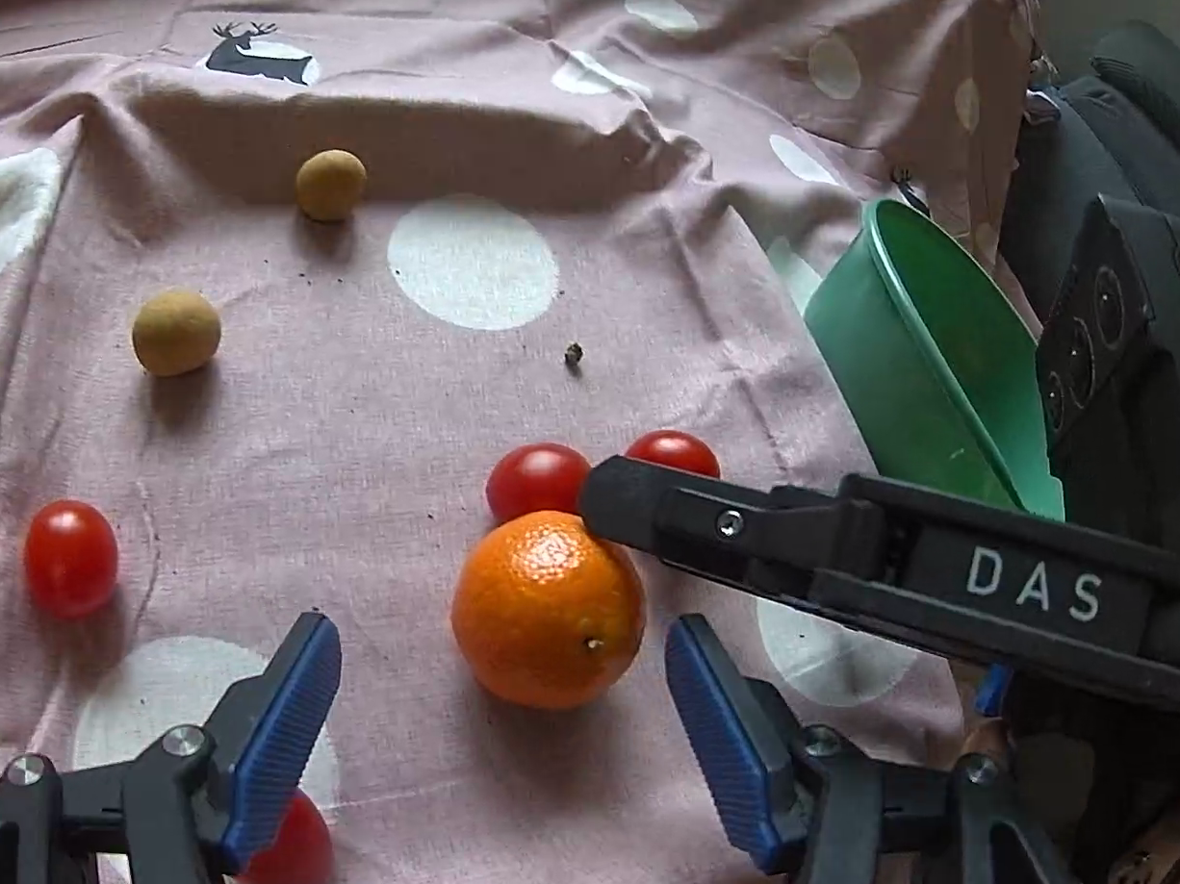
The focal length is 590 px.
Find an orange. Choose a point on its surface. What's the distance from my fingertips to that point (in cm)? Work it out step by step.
Where the fingertips would meet: at (511, 627), depth ≈ 13.1 cm
Orange: at (550, 601), depth ≈ 11.9 cm
Forward = object depth - fingertip depth = 11.9 - 13.1 = -1.2 cm
Right of the fingertips ≈ 0.8 cm
Down from the fingertips ≈ -0.9 cm
Distance = √(forward² + right² + down²) = √((-1.2)² + 0.8² + (-0.9)²) = 1.7 cm
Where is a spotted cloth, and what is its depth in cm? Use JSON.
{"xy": [625, 89], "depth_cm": 25.5}
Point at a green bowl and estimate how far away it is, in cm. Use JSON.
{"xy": [930, 354], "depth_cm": 15.5}
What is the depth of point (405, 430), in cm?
17.2
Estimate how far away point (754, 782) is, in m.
0.069
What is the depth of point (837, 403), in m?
0.196
